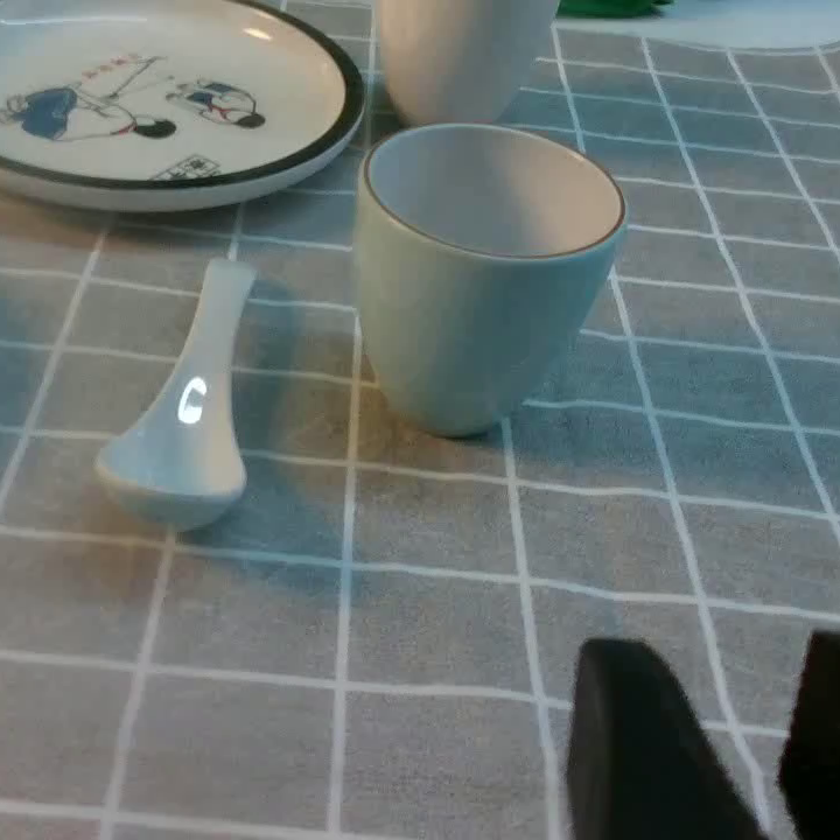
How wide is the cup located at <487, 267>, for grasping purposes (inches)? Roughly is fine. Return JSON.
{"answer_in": 3}
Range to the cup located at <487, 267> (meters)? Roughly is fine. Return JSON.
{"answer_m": 0.27}
